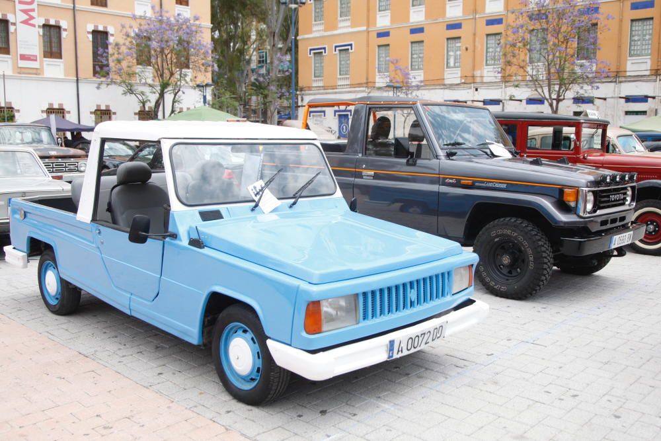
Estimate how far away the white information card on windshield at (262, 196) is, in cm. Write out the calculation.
Edge pixels: (250, 184), (272, 211)
Actual size ≈ 26.6 cm
Size in the image = √((272 − 250)² + (211 − 184)²) = 35 px
Focal length ≈ 620 px
Distance from the camera = focal length × actual size / size in the image = 620 × 26.6 / 35 = 471.2 cm
